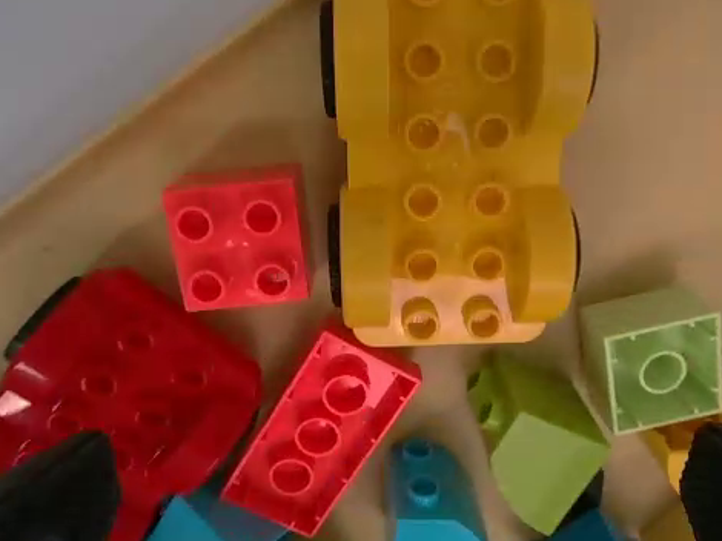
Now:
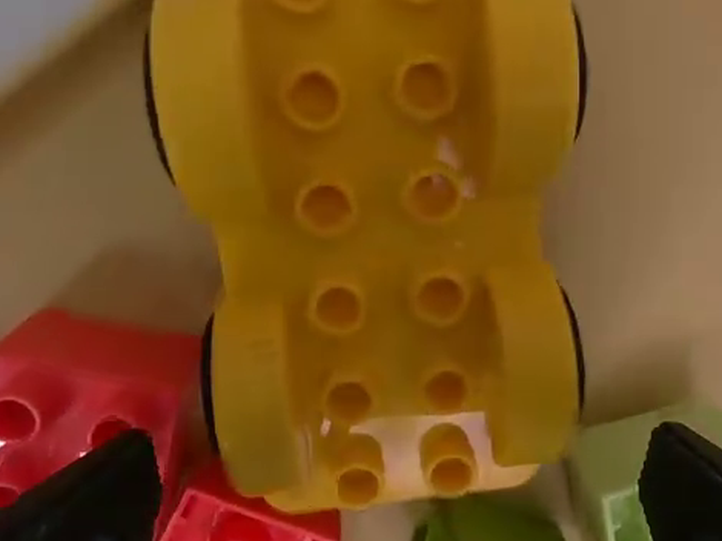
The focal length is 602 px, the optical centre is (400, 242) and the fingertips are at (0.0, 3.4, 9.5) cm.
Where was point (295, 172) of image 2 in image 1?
[407, 109]
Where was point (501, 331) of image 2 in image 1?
[527, 228]
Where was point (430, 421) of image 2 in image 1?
[474, 287]
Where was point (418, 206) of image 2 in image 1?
[482, 139]
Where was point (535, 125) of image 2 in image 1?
[564, 92]
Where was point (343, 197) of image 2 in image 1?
[435, 128]
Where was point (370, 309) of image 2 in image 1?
[444, 205]
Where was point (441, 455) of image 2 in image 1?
[480, 310]
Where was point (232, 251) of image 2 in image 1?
[359, 157]
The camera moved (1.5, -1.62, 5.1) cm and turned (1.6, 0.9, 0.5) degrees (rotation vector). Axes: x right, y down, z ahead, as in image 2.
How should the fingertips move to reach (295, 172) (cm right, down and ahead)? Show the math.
In image 1: (407, 109)
Lens distortion: small
Corrected for the turn = (407, 109) rotated by (-1.6, -0.9, -0.5) degrees = (396, 127)
Parallax in x = 396 - 295 = 101 px
Pixels from centre = 396 - 400 = -4 px
Depth = (focal length * move right - pixels from centre * move ahead) / parallax = (602 * 1.5 - (-4) * 5.1) / 101 = (903 - (-20.4)) / 101 = 923.4 / 101 = 9.1 cm
Right of the camera = (x - centre x) * depth / focal length = (295 - 400) * 9.1 / 602 = -1.6 cm
Down from the camera = (y - centre y) * depth / focal length = (172 - 242) * 9.1 / 602 = -1.1 cm
From the fingertips = (right, down, depth) - fingertips = (-1.6, -1.1, 9.1) - (0.0, 3.4, 9.5) = (-1.6, -4.5, -0.4) cm
Is that point where the fingertips would close? no
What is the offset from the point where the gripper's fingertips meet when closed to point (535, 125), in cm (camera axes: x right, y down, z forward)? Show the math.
In image 1: (564, 92)
Lens distortion: small
Corrected for the turn = (564, 92) rotated by (-1.6, -0.9, -0.5) degrees = (552, 109)
Parallax in x = 552 - 535 = 17 px
Pixels from centre = 552 - 400 = 152 px
Depth = (focal length * move right - pixels from centre * move ahead) / parallax = (602 * 1.5 - 152 * 5.1) / 17 = (903 - 775.2) / 17 = 127.8 / 17 = 7.5 cm
Right of the camera = (x - centre x) * depth / focal length = (535 - 400) * 7.5 / 602 = 1.7 cm
Down from the camera = (y - centre y) * depth / focal length = (125 - 242) * 7.5 / 602 = -1.5 cm
From the fingertips = (right, down, depth) - fingertips = (1.7, -1.5, 7.5) - (0.0, 3.4, 9.5) = (1.7, -4.9, -2.0) cm
Is that point where the fingertips would close? no
